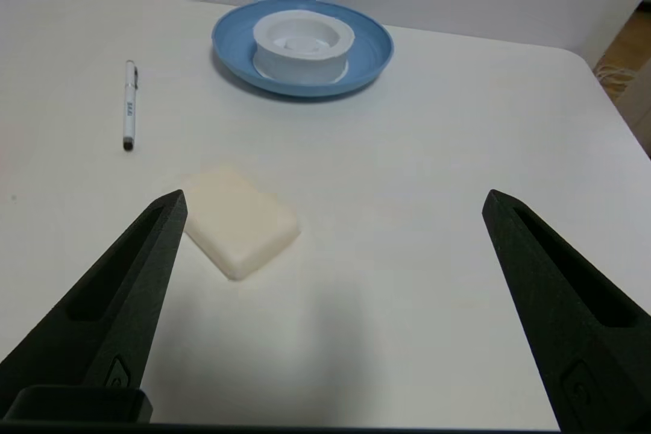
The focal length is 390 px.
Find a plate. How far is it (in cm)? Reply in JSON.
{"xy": [375, 48], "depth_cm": 45.3}
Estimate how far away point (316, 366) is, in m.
0.231
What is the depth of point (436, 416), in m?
0.218
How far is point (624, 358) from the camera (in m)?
0.066
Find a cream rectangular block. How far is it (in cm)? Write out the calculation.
Position in the image: (239, 222)
Endpoints: (193, 174), (273, 257)
Size in the image = sqrt((273 - 193)^2 + (257 - 174)^2) = 115 px
Actual size: about 8.5 cm
Distance from the camera = focal length * actual size / size in the image = 390 * 8.5 / 115 = 28.8 cm
